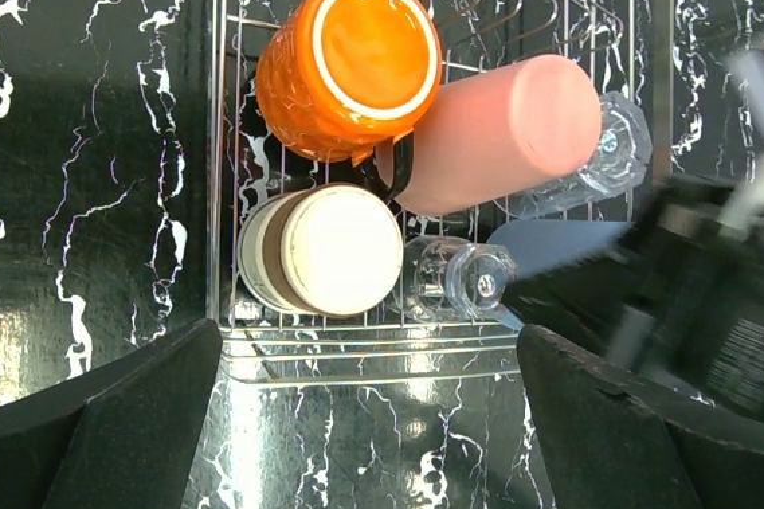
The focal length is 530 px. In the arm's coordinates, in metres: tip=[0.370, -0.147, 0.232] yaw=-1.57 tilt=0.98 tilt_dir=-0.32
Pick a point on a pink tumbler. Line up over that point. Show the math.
Pink tumbler: pixel (502, 130)
Going straight down, the gripper lands at: (232, 308)
Gap right in the image ≈ 0.103 m
Gap up in the image ≈ 0.092 m
Image right, in the arm's axes = (cos(yaw), sin(yaw)) = (cos(-1.57), sin(-1.57)) = (0.001, -1.000)
Image up, in the arm's axes = (-sin(yaw), cos(yaw)) = (1.000, 0.001)
Move = gap right × image right + gap up × image up = 0.103 × (0.001, -1.000) + 0.092 × (1.000, 0.001) = (0.092, -0.103) m
Goal = tip + move = (0.370, -0.147) + (0.092, -0.103) = (0.462, -0.250) m
Length of the move = √(0.092² + (-0.103)²) = 0.138 m
Lined up already (within 0.02 m)? 0.138 ≥ 0.02, so no
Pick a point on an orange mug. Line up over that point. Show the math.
Orange mug: pixel (348, 77)
Going straight down, the gripper lands at: (232, 308)
Gap right in the image ≈ 0.035 m
Gap up in the image ≈ 0.119 m
Image right, in the arm's axes = (cos(yaw), sin(yaw)) = (cos(-1.57), sin(-1.57)) = (0.001, -1.000)
Image up, in the arm's axes = (-sin(yaw), cos(yaw)) = (1.000, 0.001)
Move = gap right × image right + gap up × image up = 0.035 × (0.001, -1.000) + 0.119 × (1.000, 0.001) = (0.119, -0.035) m
Goal = tip + move = (0.370, -0.147) + (0.119, -0.035) = (0.489, -0.182) m
Length of the move = √(0.119² + (-0.035)²) = 0.124 m
Lined up already (within 0.02 m)? 0.124 ≥ 0.02, so no
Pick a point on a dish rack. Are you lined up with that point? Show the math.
Dish rack: pixel (505, 2)
Going straight down, the gripper lands at: (232, 308)
Gap right in the image ≈ 0.221 m
Gap up in the image ≈ 0.258 m
Image right, in the arm's axes = (cos(yaw), sin(yaw)) = (cos(-1.57), sin(-1.57)) = (0.001, -1.000)
Image up, in the arm's axes = (-sin(yaw), cos(yaw)) = (1.000, 0.001)
Move = gap right × image right + gap up × image up = 0.221 × (0.001, -1.000) + 0.258 × (1.000, 0.001) = (0.258, -0.221) m
Goal = tip + move = (0.370, -0.147) + (0.258, -0.221) = (0.628, -0.368) m
Length of the move = √(0.258² + (-0.221)²) = 0.340 m
Lined up (within 0.02 m)? 0.340 ≥ 0.02, so no
